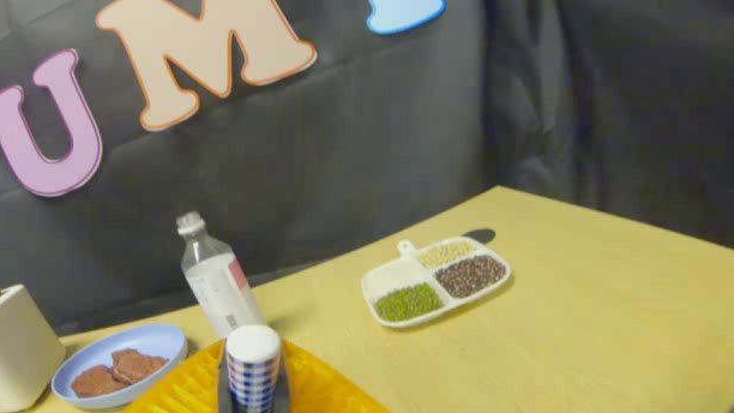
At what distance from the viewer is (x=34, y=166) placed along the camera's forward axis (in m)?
0.62

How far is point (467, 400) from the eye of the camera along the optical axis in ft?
0.89

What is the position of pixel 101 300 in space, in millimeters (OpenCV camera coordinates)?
(-578, 258, 713)

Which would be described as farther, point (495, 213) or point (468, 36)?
point (468, 36)

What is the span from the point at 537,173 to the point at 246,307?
1.996 feet

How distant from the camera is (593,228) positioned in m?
0.45

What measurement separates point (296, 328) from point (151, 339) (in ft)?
0.73

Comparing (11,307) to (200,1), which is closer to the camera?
(11,307)

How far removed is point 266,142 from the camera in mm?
710

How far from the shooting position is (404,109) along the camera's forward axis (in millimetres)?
704

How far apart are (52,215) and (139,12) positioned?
1.792ft

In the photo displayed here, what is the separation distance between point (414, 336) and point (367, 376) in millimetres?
67

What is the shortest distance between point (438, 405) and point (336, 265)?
0.35 m

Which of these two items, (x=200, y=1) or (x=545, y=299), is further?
(x=200, y=1)

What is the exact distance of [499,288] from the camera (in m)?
0.41

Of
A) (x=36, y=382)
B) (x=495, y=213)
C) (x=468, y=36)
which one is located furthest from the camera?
(x=468, y=36)

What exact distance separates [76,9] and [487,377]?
39.91 inches

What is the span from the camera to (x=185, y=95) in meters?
0.67

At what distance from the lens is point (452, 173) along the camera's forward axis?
2.360 ft

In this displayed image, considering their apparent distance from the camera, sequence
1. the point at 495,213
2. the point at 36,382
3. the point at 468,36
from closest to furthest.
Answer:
the point at 36,382, the point at 495,213, the point at 468,36

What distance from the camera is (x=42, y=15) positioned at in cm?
55.6

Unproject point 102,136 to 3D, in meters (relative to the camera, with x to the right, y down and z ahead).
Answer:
(-0.523, -0.163, 0.648)

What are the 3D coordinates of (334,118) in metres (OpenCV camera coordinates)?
(-0.057, -0.187, 0.712)
